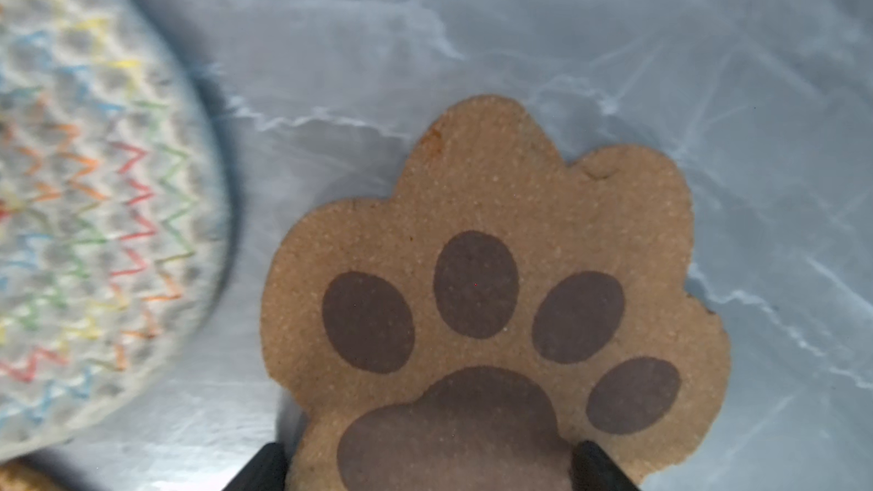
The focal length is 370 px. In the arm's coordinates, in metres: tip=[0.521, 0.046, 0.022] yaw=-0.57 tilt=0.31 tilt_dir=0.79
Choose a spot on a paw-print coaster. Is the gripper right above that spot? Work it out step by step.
Paw-print coaster: at (483, 323)
Where the gripper would land: (430, 456)
Error right in the image: about 0.012 m
Error up in the image: about 0.033 m
Image right, in the arm's axes = (cos(yaw), sin(yaw)) = (cos(-0.57), sin(-0.57)) = (0.842, -0.540)
Image up, in the arm's axes = (-sin(yaw), cos(yaw)) = (0.540, 0.842)
Move = error right * image right + error up * image up = 0.012 * (0.842, -0.540) + 0.033 * (0.540, 0.842) = (0.028, 0.021) m
Goal = tip + move = (0.521, 0.046) + (0.028, 0.021) = (0.549, 0.067) m
Length of the move = sqrt(0.028^2 + 0.021^2) = 0.035 m
Lined up (within 0.02 m)? 0.035 >= 0.02, so no
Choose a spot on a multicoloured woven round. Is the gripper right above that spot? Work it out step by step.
Multicoloured woven round: at (75, 201)
Where the gripper would land: (430, 456)
Error right in the image: about -0.074 m
Error up in the image: about 0.061 m
Image right, in the arm's axes = (cos(yaw), sin(yaw)) = (cos(-0.57), sin(-0.57)) = (0.842, -0.540)
Image up, in the arm's axes = (-sin(yaw), cos(yaw)) = (0.540, 0.842)
Move = error right * image right + error up * image up = -0.074 * (0.842, -0.540) + 0.061 * (0.540, 0.842) = (-0.029, 0.091) m
Goal = tip + move = (0.521, 0.046) + (-0.029, 0.091) = (0.492, 0.137) m
Length of the move = sqrt((-0.029)^2 + 0.091^2) = 0.096 m
Lined up (within 0.02 m)? 0.096 >= 0.02, so no
